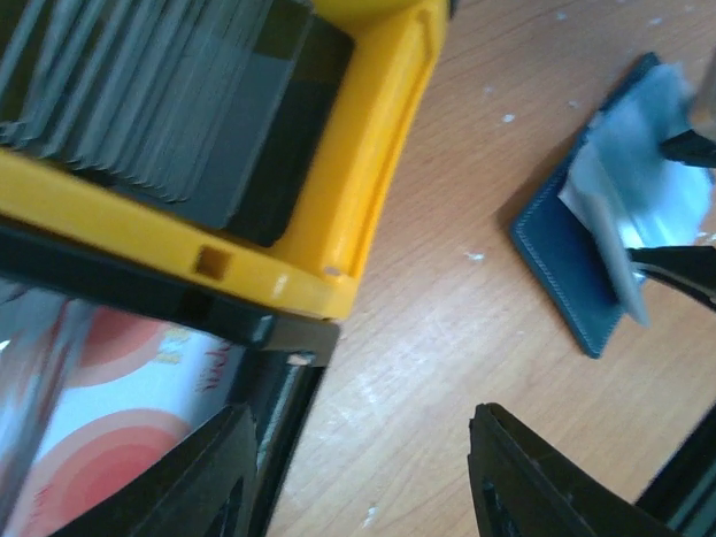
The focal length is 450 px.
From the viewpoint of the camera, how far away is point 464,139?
8.59 inches

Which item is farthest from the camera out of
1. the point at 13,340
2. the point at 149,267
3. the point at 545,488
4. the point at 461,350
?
the point at 461,350

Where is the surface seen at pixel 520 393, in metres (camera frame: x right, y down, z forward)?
(0.088, 0.068, 0.243)

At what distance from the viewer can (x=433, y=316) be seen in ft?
0.710

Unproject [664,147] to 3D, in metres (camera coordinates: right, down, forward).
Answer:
(0.182, -0.071, 0.264)

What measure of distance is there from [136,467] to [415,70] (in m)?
0.165

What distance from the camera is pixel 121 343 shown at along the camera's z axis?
0.139 metres

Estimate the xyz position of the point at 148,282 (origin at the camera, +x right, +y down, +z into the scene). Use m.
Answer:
(-0.042, 0.003, 0.090)

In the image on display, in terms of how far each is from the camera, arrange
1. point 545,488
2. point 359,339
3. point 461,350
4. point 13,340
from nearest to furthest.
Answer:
point 545,488
point 13,340
point 359,339
point 461,350

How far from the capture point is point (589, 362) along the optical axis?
264mm

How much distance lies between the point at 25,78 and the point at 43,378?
85 millimetres

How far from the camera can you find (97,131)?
0.133 m

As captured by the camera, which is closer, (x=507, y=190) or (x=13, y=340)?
(x=13, y=340)

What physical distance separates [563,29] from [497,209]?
0.108 m

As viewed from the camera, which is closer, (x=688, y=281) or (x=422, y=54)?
(x=422, y=54)

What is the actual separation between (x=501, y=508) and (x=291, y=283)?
0.208 feet

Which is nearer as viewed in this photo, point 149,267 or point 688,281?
point 149,267

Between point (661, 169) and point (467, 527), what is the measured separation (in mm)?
233

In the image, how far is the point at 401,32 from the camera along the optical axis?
6.00 inches

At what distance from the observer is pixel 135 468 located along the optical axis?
0.143 metres

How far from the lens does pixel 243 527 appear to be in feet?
0.303

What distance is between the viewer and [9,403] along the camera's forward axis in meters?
0.125

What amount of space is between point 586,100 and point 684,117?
7.7 cm
